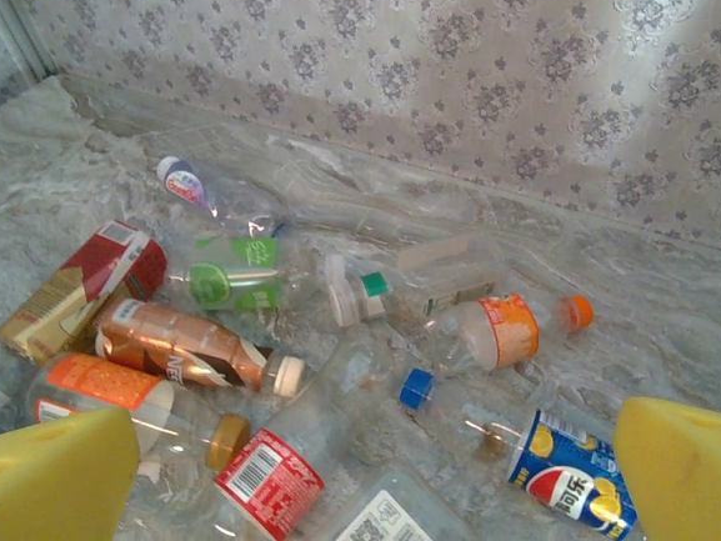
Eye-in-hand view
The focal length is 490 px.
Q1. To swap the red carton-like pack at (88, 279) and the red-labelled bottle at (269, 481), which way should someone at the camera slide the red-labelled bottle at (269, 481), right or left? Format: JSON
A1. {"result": "left"}

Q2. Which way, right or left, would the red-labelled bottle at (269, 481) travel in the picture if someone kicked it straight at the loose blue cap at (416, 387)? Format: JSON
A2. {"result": "right"}

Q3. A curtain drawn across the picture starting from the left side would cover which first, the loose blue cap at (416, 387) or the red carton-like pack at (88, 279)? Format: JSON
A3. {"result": "the red carton-like pack"}

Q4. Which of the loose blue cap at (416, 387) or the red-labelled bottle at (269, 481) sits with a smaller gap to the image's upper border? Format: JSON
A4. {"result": "the loose blue cap"}

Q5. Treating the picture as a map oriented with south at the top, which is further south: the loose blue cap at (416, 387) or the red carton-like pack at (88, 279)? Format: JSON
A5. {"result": "the red carton-like pack"}

